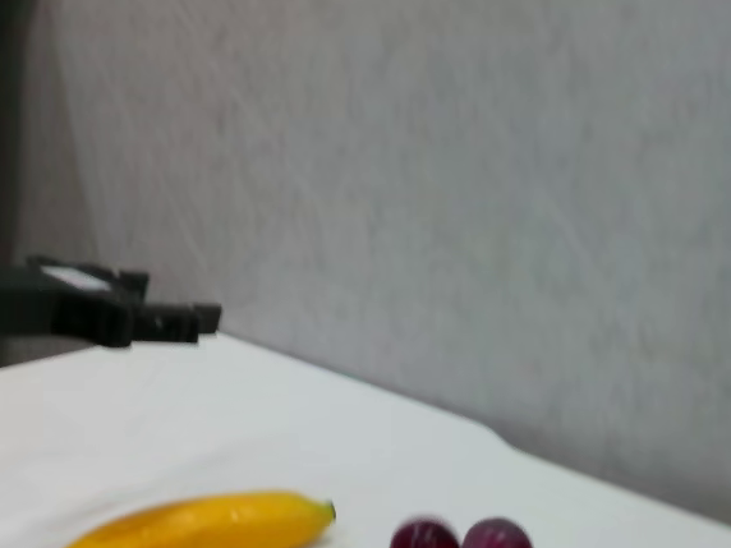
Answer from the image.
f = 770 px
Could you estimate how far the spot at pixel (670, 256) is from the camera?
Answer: about 558 mm
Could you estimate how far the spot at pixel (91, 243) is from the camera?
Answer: about 1077 mm
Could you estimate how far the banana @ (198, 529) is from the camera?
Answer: about 444 mm
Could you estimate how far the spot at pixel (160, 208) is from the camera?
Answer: about 958 mm
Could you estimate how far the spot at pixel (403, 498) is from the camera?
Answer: about 540 mm
